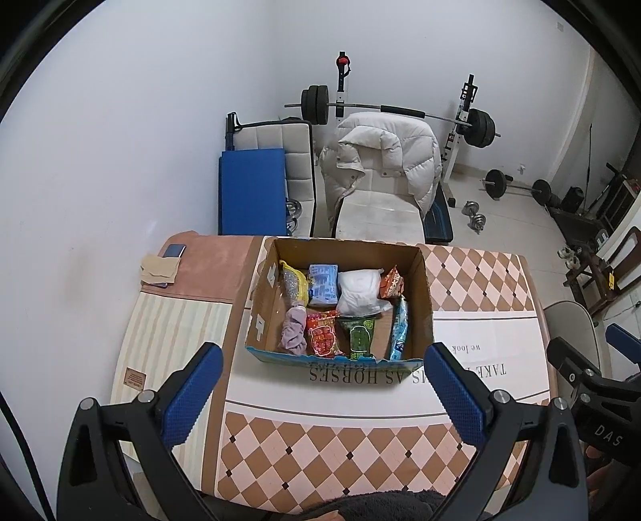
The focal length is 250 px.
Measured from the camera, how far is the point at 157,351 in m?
0.495

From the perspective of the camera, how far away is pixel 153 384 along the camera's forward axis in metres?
0.446

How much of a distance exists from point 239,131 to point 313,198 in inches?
19.93

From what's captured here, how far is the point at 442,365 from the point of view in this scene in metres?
0.093

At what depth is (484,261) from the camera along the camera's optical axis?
61.9cm

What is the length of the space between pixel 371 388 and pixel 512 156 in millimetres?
2678

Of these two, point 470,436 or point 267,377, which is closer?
point 470,436

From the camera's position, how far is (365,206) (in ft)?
3.876

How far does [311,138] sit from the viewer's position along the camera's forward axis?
1.004 metres

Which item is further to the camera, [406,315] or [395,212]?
[395,212]

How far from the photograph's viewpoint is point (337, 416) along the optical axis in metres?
0.423

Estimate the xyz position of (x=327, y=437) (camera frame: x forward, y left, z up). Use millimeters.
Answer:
(398, -14, -328)

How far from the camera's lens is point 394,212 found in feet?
3.788

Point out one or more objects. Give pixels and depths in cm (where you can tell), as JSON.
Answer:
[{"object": "red snack bag", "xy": [322, 335], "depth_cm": 47.8}, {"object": "open cardboard box", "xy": [422, 289], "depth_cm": 47.7}, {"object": "white jacket", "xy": [380, 160], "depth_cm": 110.7}, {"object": "water bottle", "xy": [399, 329]}, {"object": "green packet", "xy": [360, 337], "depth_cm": 46.6}, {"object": "pink cloth", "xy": [294, 331], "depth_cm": 46.8}]

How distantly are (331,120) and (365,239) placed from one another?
4.141 feet

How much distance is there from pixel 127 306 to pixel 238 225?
23.78 inches

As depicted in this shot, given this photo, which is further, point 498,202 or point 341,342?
point 498,202

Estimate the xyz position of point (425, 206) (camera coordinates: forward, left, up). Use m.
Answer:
(1.173, -0.551, 0.330)
